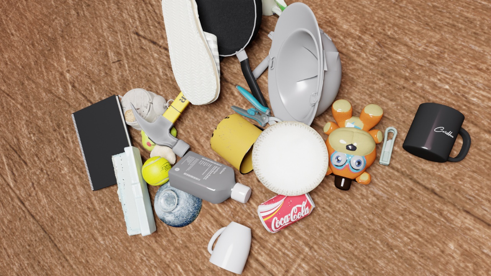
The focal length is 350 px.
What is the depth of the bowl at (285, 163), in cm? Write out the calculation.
Edge pixels: (251, 158), (328, 158)
Real size: about 15.2 cm
Size in the image = 328 - 251 = 77 px
Distance from the camera = focal length * real size / size in the image = 350 * 15.2 / 77 = 69.1 cm
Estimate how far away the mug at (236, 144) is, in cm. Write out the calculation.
Edge pixels: (212, 134), (253, 168)
Real size: about 11.5 cm
Size in the image = sqrt((253 - 212)^2 + (168 - 134)^2) = 53 px
Distance from the camera = focal length * real size / size in the image = 350 * 11.5 / 53 = 75.9 cm
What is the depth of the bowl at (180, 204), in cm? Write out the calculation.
Edge pixels: (155, 195), (196, 217)
Real size: about 10.6 cm
Size in the image = sqrt((196 - 155)^2 + (217 - 195)^2) = 47 px
Distance from the camera = focal length * real size / size in the image = 350 * 10.6 / 47 = 78.9 cm
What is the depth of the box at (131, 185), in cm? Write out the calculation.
Edge pixels: (125, 147), (145, 236)
Real size: about 20.8 cm
Size in the image = sqrt((145 - 125)^2 + (236 - 147)^2) = 91 px
Distance from the camera = focal length * real size / size in the image = 350 * 20.8 / 91 = 80.0 cm
